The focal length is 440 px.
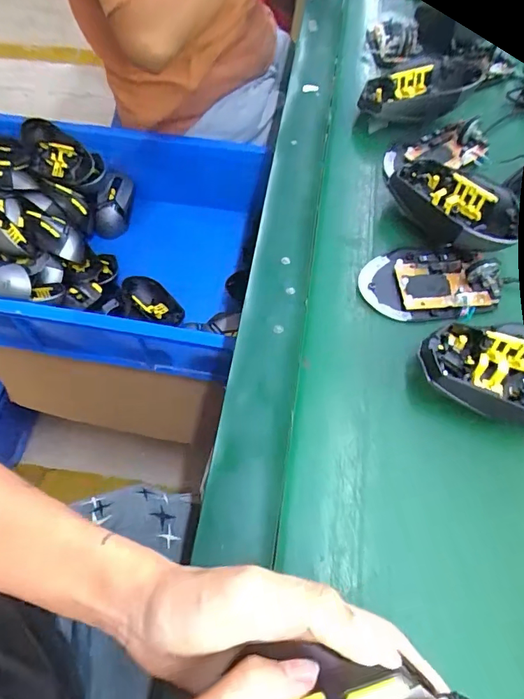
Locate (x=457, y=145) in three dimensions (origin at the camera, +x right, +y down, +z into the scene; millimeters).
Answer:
(189, -198, 424)

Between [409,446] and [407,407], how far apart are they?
0.027m

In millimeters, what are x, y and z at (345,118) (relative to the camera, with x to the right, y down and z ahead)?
(88, -243, 462)

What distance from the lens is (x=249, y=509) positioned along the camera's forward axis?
28.0 cm

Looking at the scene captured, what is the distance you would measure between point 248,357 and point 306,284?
0.084 m

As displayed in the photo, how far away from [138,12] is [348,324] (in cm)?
45.4

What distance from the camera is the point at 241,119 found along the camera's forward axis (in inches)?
29.09

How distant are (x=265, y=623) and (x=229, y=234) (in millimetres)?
810

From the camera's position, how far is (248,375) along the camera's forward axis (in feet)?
1.047

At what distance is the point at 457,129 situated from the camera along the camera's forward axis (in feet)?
1.408

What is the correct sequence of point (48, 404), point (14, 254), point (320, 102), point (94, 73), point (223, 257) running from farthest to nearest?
point (94, 73), point (223, 257), point (48, 404), point (14, 254), point (320, 102)

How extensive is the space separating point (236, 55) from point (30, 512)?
0.746 meters

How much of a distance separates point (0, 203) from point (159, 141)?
0.275 m

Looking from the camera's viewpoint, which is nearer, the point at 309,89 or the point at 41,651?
the point at 41,651

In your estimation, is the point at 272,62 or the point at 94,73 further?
the point at 94,73

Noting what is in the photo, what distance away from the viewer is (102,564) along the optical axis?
227 mm

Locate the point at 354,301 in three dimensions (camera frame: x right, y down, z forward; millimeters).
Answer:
(76, -39, 358)

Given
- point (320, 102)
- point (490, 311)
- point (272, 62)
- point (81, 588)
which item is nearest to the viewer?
point (81, 588)

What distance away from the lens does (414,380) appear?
0.320m

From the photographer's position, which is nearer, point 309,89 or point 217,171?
point 309,89

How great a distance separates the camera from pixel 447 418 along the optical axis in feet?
1.010

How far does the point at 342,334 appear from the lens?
1.116 ft

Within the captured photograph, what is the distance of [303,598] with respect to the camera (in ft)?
0.604
